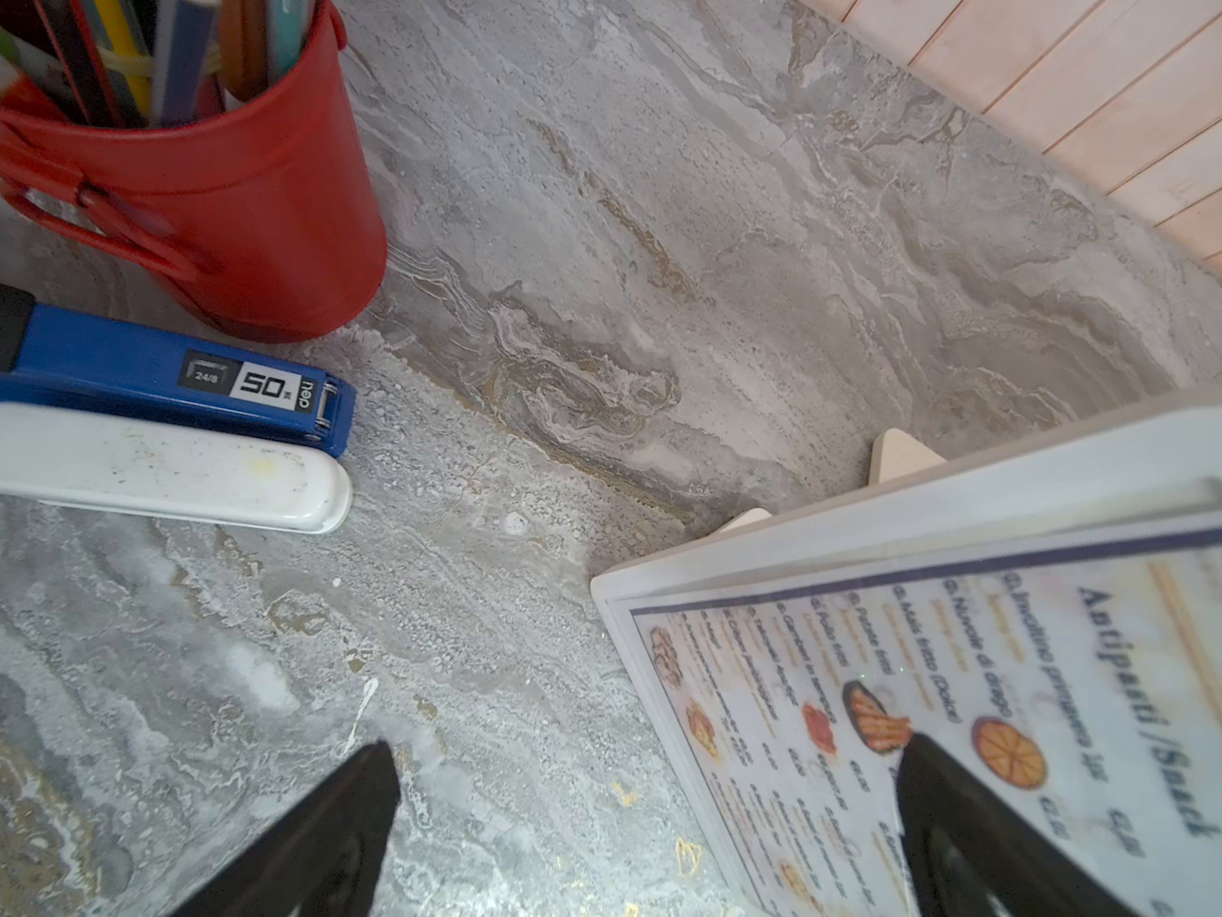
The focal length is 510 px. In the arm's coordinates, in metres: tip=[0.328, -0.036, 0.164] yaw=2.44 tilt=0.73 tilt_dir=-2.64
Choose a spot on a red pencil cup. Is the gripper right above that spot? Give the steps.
Red pencil cup: pixel (237, 202)
Where the gripper would land: (542, 655)
Gap right in the picture ≈ -0.103 m
Gap up in the picture ≈ 0.131 m
Picture right, in the arm's axes = (cos(yaw), sin(yaw)) = (cos(2.44), sin(2.44)) = (-0.764, 0.645)
Picture up, in the arm's axes = (-sin(yaw), cos(yaw)) = (-0.645, -0.764)
Move = gap right * picture right + gap up * picture up = -0.103 * (-0.764, 0.645) + 0.131 * (-0.645, -0.764) = (-0.006, -0.167) m
Target = tip + move = (0.328, -0.036) + (-0.006, -0.167) = (0.322, -0.203) m
Length of the move = sqrt((-0.006)^2 + (-0.167)^2) = 0.167 m
Lined up (within 0.02 m)? 0.167 >= 0.02, so no
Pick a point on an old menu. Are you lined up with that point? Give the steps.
Old menu: pixel (1031, 651)
Where the gripper would land: (542, 655)
Gap right in the picture ≈ 0.090 m
Gap up in the picture ≈ 0.014 m
Picture right, in the arm's axes = (cos(yaw), sin(yaw)) = (cos(2.44), sin(2.44)) = (-0.764, 0.645)
Picture up, in the arm's axes = (-sin(yaw), cos(yaw)) = (-0.645, -0.764)
Move = gap right * picture right + gap up * picture up = 0.090 * (-0.764, 0.645) + 0.014 * (-0.645, -0.764) = (-0.078, 0.047) m
Target = tip + move = (0.328, -0.036) + (-0.078, 0.047) = (0.250, 0.011) m
Length of the move = sqrt((-0.078)^2 + 0.047^2) = 0.091 m
Lined up (within 0.02 m)? 0.091 >= 0.02, so no
